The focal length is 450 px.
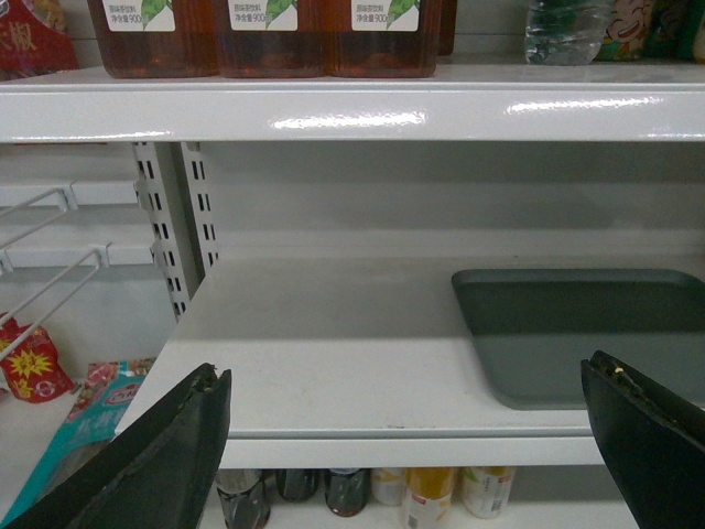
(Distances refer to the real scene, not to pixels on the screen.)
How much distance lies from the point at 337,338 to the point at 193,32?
339mm

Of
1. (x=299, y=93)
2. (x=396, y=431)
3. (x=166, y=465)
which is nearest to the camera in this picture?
(x=166, y=465)

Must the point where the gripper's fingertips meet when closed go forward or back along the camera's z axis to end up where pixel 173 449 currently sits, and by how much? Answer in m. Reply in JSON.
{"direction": "back", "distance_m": 0.022}

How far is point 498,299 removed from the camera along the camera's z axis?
591mm

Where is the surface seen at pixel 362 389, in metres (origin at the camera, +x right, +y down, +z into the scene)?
(-0.001, 0.115, 0.445)

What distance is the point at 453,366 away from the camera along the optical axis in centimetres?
47.4

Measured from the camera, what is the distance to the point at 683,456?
74 mm

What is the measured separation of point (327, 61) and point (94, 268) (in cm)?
54.4

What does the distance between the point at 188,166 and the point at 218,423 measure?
580 mm

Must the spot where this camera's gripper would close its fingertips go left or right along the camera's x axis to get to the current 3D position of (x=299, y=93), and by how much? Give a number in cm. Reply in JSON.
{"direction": "left", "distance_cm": 4.5}

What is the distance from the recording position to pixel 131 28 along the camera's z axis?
276 millimetres

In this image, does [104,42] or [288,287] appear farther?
[288,287]

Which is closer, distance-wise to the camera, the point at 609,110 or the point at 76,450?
the point at 609,110

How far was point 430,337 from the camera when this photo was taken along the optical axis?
1.702ft

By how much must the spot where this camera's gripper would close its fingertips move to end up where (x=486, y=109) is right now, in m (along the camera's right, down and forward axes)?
(0.063, -0.120, 0.160)

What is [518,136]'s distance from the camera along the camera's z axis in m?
0.27

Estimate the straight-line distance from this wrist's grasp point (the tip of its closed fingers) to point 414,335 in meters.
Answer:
0.43

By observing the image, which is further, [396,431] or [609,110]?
[396,431]

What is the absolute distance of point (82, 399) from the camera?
2.377 feet

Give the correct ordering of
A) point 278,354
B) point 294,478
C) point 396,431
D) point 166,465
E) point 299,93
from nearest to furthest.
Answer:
point 166,465
point 299,93
point 396,431
point 278,354
point 294,478

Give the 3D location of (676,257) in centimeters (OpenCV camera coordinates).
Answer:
(48.7, -2.7, 69.0)

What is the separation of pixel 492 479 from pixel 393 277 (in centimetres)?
29.8

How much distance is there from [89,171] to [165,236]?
129mm

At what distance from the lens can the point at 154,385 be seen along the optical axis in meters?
0.45

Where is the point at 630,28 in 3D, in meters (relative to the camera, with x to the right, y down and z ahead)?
(0.255, -0.237, 0.424)

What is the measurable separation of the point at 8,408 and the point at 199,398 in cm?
87.3

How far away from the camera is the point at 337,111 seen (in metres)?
0.25
